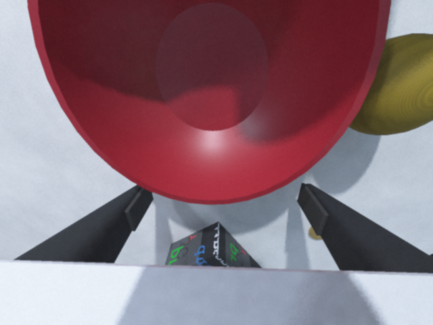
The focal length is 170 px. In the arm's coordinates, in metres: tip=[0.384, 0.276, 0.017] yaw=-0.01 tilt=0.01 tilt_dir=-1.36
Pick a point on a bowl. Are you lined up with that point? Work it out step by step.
Bowl: pixel (210, 86)
Going straight down, the gripper lands at: (223, 180)
Gap right in the image ≈ -0.008 m
Gap up in the image ≈ 0.064 m
Image right, in the arm's axes = (cos(yaw), sin(yaw)) = (cos(-0.01), sin(-0.01)) = (1.000, -0.010)
Image up, in the arm's axes = (-sin(yaw), cos(yaw)) = (0.010, 1.000)
Move = gap right × image right + gap up × image up = -0.008 × (1.000, -0.010) + 0.064 × (0.010, 1.000) = (-0.007, 0.064) m
Target = tip + move = (0.384, 0.276) + (-0.007, 0.064) = (0.377, 0.340) m
Length of the move = √((-0.007)² + 0.064²) = 0.064 m
Lined up (within 0.02 m)? 0.064 ≥ 0.02, so no
